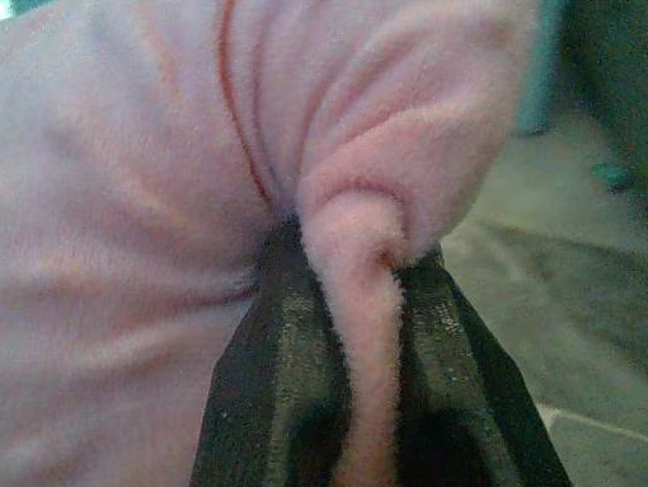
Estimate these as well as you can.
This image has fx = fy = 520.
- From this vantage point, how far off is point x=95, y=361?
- 83 millimetres
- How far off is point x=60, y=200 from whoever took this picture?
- 86 millimetres
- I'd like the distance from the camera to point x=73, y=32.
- 100 millimetres
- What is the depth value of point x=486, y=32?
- 74 millimetres
